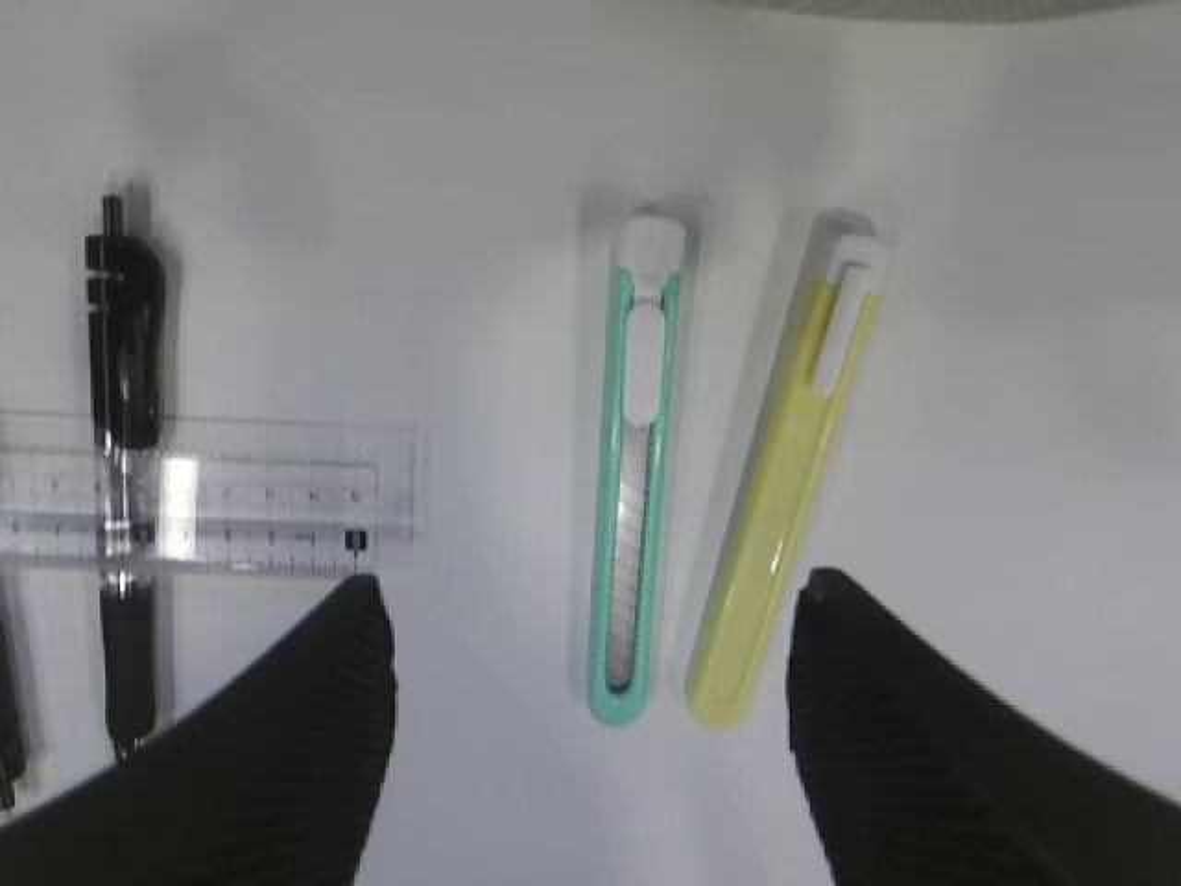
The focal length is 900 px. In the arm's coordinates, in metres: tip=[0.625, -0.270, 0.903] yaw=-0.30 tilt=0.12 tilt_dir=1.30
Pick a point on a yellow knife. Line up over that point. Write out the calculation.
Yellow knife: pixel (785, 471)
Going straight down, the gripper lands at: (578, 383)
Error right in the image ≈ 0.050 m
Error up in the image ≈ -0.019 m
Image right, in the arm's axes = (cos(yaw), sin(yaw)) = (cos(-0.30), sin(-0.30)) = (0.955, -0.296)
Image up, in the arm's axes = (-sin(yaw), cos(yaw)) = (0.296, 0.955)
Move = error right × image right + error up × image up = 0.050 × (0.955, -0.296) + (-0.019) × (0.296, 0.955) = (0.042, -0.033) m
Goal = tip + move = (0.625, -0.270) + (0.042, -0.033) = (0.667, -0.303) m
Length of the move = √(0.042² + (-0.033)²) = 0.053 m
Already lined up (within 0.02 m)? 0.053 ≥ 0.02, so no
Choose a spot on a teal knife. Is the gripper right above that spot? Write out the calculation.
Teal knife: pixel (632, 471)
Going straight down, the gripper lands at: (578, 383)
Error right in the image ≈ 0.013 m
Error up in the image ≈ -0.021 m
Image right, in the arm's axes = (cos(yaw), sin(yaw)) = (cos(-0.30), sin(-0.30)) = (0.955, -0.296)
Image up, in the arm's axes = (-sin(yaw), cos(yaw)) = (0.296, 0.955)
Move = error right × image right + error up × image up = 0.013 × (0.955, -0.296) + (-0.021) × (0.296, 0.955) = (0.006, -0.024) m
Goal = tip + move = (0.625, -0.270) + (0.006, -0.024) = (0.631, -0.294) m
Length of the move = √(0.006² + (-0.024)²) = 0.025 m
Lined up (within 0.02 m)? 0.025 ≥ 0.02, so no
